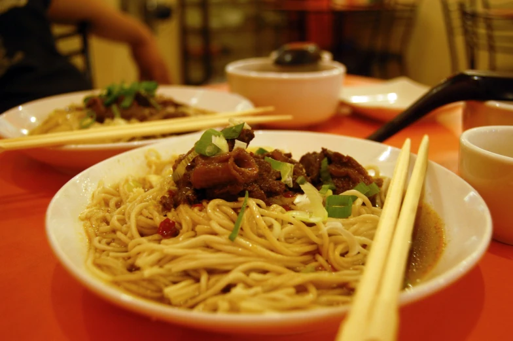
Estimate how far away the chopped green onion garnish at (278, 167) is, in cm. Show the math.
Endpoints: (267, 156), (291, 187)
Physical span ≈ 2.6 cm
Span in pixels = √((291 − 267)² + (187 − 156)²) = 39 px
Focal length ≈ 510 px
Distance = focal length × physical span / span in pixels = 510 × 2.6 / 39 = 34.0 cm
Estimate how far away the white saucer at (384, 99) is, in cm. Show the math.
Endpoints: (341, 102), (428, 87)
Physical span ≈ 9.8 cm
Span in pixels = √((428 − 341)² + (102 − 87)²) = 88 px
Distance = focal length × physical span / span in pixels = 510 × 9.8 / 88 = 56.8 cm
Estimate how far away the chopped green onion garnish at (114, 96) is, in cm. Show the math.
Endpoints: (111, 84), (111, 105)
Physical span ≈ 2.0 cm
Span in pixels = 105 − 84 = 21 px
Distance = focal length × physical span / span in pixels = 510 × 2.0 / 21 = 48.6 cm
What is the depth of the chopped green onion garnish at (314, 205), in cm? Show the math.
Endpoints: (307, 182), (317, 222)
Physical span ≈ 2.6 cm
Span in pixels = √((317 − 307)² + (222 − 182)²) = 41 px
Distance = focal length × physical span / span in pixels = 510 × 2.6 / 41 = 32.3 cm
